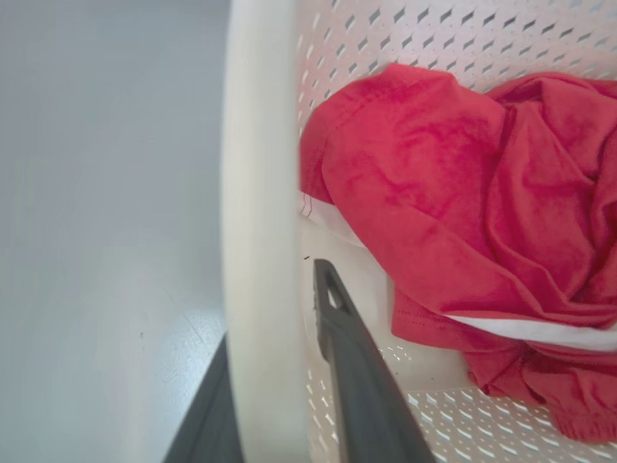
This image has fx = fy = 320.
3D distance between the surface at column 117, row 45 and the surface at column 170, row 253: 15.1 cm
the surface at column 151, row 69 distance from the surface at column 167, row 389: 21.7 cm
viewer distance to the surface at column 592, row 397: 14.3 cm
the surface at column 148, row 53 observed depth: 22.2 cm
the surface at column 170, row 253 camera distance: 20.7 cm
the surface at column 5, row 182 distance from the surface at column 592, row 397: 35.3 cm
